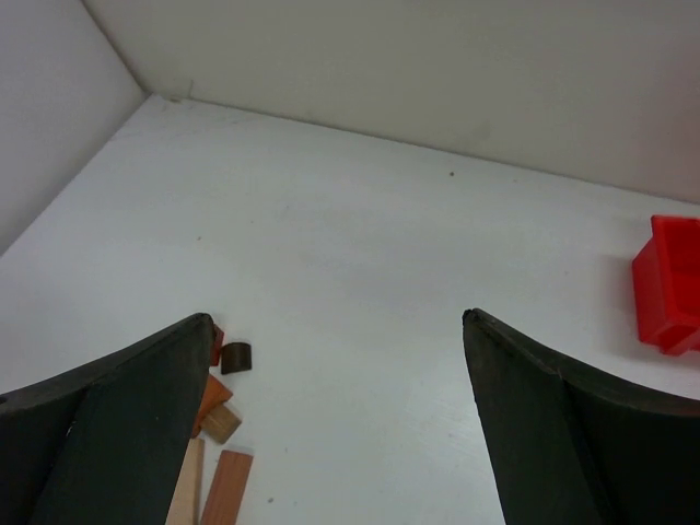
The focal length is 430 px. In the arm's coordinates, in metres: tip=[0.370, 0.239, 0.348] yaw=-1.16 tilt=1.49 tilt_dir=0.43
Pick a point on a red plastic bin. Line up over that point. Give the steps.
Red plastic bin: pixel (667, 265)
Going straight down, the gripper lands at: (395, 478)
Gap right in the image ≈ 0.271 m
Gap up in the image ≈ 0.162 m
Image right, in the arm's axes = (cos(yaw), sin(yaw)) = (cos(-1.16), sin(-1.16)) = (0.399, -0.917)
Image up, in the arm's axes = (-sin(yaw), cos(yaw)) = (0.917, 0.399)
Move = gap right × image right + gap up × image up = 0.271 × (0.399, -0.917) + 0.162 × (0.917, 0.399) = (0.257, -0.184) m
New position = tip + move = (0.370, 0.239) + (0.257, -0.184) = (0.627, 0.055) m
Distance to move = √(0.257² + (-0.184)²) = 0.316 m
Lined up already (within 0.02 m)? 0.316 ≥ 0.02, so no
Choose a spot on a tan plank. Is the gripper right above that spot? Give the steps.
Tan plank: pixel (222, 508)
Going straight down, the gripper lands at: (395, 478)
Gap right in the image ≈ -0.164 m
Gap up in the image ≈ -0.023 m
Image right, in the arm's axes = (cos(yaw), sin(yaw)) = (cos(-1.16), sin(-1.16)) = (0.399, -0.917)
Image up, in the arm's axes = (-sin(yaw), cos(yaw)) = (0.917, 0.399)
Move = gap right × image right + gap up × image up = -0.164 × (0.399, -0.917) + (-0.023) × (0.917, 0.399) = (-0.087, 0.141) m
New position = tip + move = (0.370, 0.239) + (-0.087, 0.141) = (0.283, 0.380) m
Distance to move = √((-0.087)² + 0.141²) = 0.166 m
Lined up (within 0.02 m)? 0.166 ≥ 0.02, so no
